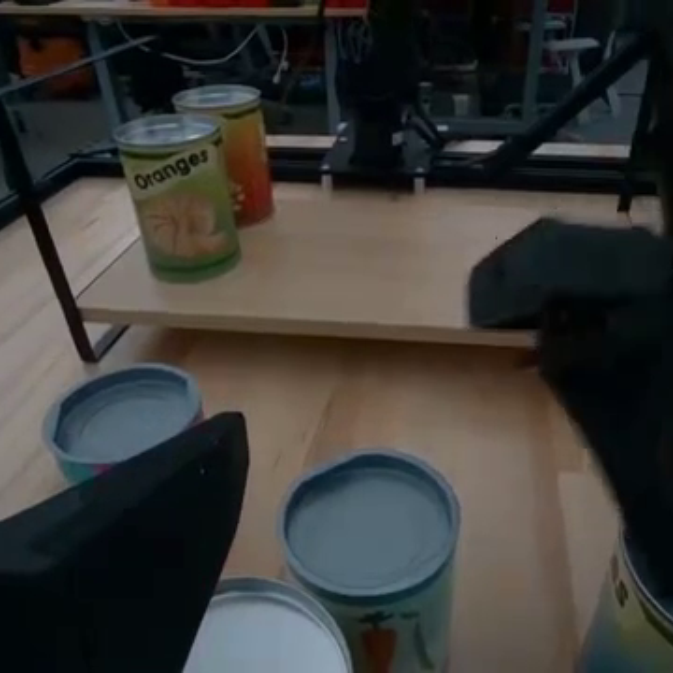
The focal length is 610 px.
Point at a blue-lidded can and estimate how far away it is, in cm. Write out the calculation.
Position in the image: (372, 513)
Endpoints: (286, 561), (453, 561)
Span in pixels = 453 - 286 = 167 px
Actual span ~ 4.9 cm
Depth = focal length * actual span / span in pixels = 610 * 4.9 / 167 = 17.9 cm
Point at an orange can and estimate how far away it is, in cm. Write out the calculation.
Position in the image: (223, 101)
Endpoints: (210, 87), (274, 207)
Span in pixels = sqrt((274 - 210)**2 + (207 - 87)**2) = 136 px
Actual span ~ 10.3 cm
Depth = focal length * actual span / span in pixels = 610 * 10.3 / 136 = 46.2 cm
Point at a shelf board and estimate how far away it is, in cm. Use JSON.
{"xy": [352, 272], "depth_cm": 43.8}
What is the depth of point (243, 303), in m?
0.401
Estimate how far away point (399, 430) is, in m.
0.367
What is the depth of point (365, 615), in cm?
17.8
